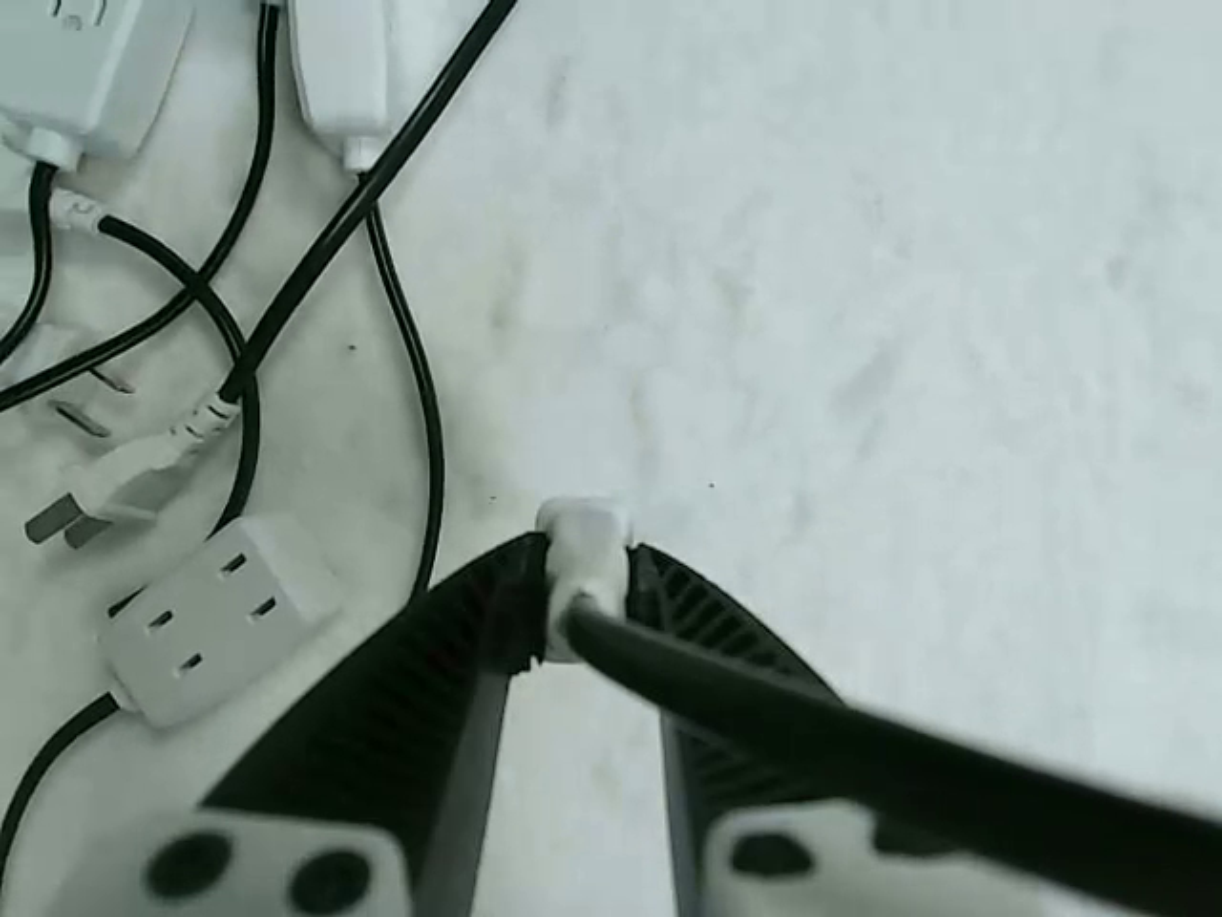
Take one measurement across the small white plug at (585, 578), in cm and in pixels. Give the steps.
Physical size: about 1.2 cm
Edges: (546, 581), (628, 576)
Size in pixels = sqrt((628 - 546)^2 + (581 - 576)^2) = 82 px
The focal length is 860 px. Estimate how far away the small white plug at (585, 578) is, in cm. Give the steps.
Depth = focal length * physical size / size in pixels = 860 * 1.2 / 82 = 12.6 cm
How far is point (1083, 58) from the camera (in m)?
0.20
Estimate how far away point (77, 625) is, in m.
0.22
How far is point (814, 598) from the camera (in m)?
0.20
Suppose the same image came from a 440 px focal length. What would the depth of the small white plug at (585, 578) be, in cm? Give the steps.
Depth = focal length * physical size / size in pixels = 440 * 1.2 / 82 = 6.4 cm
